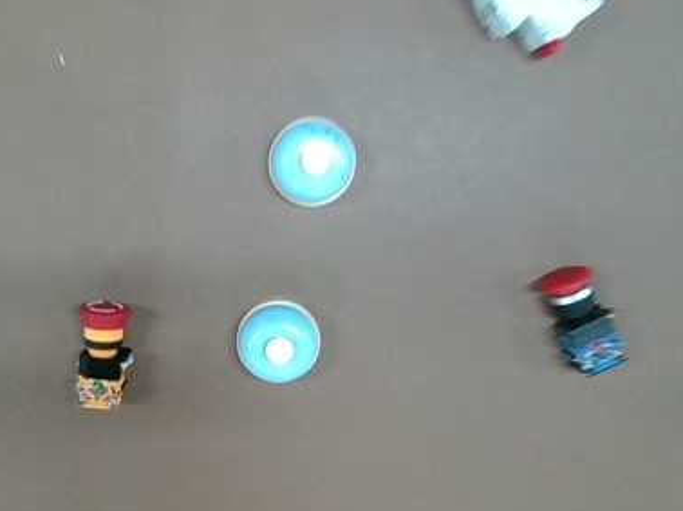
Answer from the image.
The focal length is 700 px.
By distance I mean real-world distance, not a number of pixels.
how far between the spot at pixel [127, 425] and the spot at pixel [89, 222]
16.2 cm
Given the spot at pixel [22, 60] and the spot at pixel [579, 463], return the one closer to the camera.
The spot at pixel [22, 60]
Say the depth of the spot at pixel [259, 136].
52.6 cm
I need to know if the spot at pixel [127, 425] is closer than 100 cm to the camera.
Yes
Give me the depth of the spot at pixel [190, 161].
52.1 cm
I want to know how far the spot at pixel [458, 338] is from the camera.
55.8 cm
